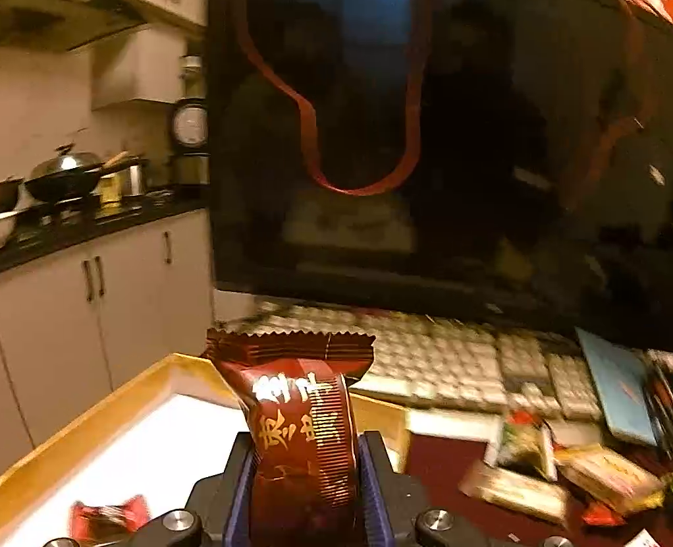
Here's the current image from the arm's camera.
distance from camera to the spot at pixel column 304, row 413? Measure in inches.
3.8 inches

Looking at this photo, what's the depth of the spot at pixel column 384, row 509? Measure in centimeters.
7.7 centimeters

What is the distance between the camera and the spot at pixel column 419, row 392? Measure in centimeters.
37.4 centimeters

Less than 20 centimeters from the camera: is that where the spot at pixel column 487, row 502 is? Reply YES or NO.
NO

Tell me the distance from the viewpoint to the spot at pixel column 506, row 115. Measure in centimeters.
38.1 centimeters

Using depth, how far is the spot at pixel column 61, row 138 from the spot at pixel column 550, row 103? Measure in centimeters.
178.2 centimeters

